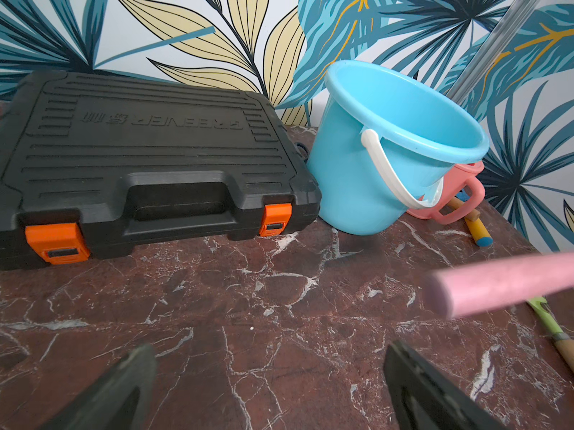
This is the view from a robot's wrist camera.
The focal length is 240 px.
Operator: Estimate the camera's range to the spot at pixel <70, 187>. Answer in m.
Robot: Around 0.215 meters
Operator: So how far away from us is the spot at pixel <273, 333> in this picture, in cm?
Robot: Around 27.1 centimeters
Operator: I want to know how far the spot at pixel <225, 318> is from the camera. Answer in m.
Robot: Around 0.263 meters
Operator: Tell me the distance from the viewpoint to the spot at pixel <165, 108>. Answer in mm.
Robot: Around 340 millimeters
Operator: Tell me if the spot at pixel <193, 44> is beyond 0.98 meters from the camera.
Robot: No
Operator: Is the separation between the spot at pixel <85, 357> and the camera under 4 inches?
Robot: No
